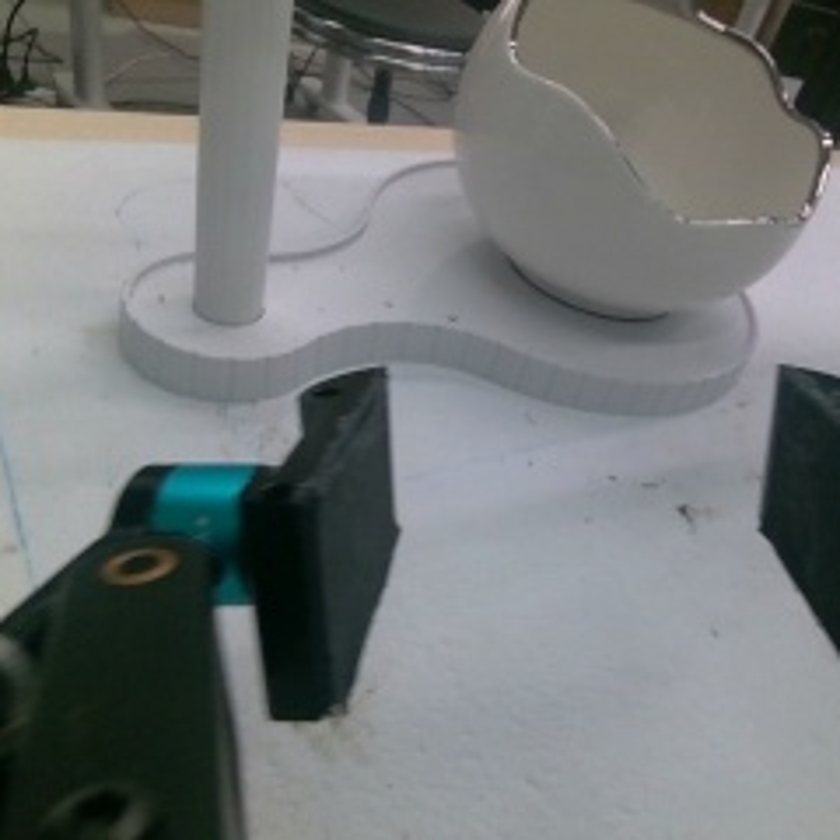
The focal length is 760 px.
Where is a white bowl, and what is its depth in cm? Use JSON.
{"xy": [582, 201], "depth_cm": 23.6}
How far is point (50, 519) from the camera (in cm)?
17.1
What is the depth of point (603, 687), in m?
0.180
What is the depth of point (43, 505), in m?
0.173
